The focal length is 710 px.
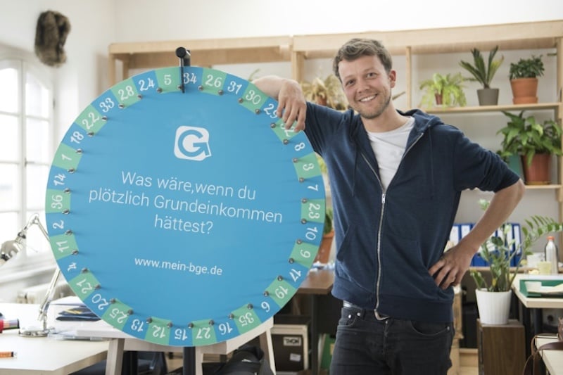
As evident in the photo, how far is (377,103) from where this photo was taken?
6.30ft

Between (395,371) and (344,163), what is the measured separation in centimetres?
58

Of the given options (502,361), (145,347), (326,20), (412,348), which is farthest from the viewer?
(326,20)

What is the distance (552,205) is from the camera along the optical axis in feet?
19.5

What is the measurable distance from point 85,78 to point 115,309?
16.5 ft

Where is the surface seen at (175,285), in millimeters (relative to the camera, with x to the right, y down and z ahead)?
(-199, 184, 1336)

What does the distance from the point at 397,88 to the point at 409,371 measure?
15.3 ft

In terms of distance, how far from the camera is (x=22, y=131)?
5270 millimetres

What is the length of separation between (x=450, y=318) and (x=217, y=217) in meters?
0.90

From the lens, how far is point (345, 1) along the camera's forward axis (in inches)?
246

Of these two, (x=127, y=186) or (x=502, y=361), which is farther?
(x=502, y=361)

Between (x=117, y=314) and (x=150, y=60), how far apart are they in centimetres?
554

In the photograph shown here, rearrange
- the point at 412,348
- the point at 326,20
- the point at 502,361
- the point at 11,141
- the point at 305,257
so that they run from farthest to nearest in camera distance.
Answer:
the point at 326,20 > the point at 11,141 > the point at 502,361 > the point at 412,348 > the point at 305,257

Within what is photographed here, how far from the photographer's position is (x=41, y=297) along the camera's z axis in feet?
16.2

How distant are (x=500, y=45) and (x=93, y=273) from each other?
5086 mm

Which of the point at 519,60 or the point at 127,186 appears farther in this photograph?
the point at 519,60

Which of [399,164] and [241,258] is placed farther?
[399,164]

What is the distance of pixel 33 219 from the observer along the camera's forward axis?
119 inches

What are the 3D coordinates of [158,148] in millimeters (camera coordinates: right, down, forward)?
(-233, -75, 1346)

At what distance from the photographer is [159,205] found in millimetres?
1338

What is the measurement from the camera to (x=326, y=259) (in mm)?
5508

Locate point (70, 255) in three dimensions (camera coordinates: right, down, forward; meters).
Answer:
(-0.40, 0.13, 1.35)

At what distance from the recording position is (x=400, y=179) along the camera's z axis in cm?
191
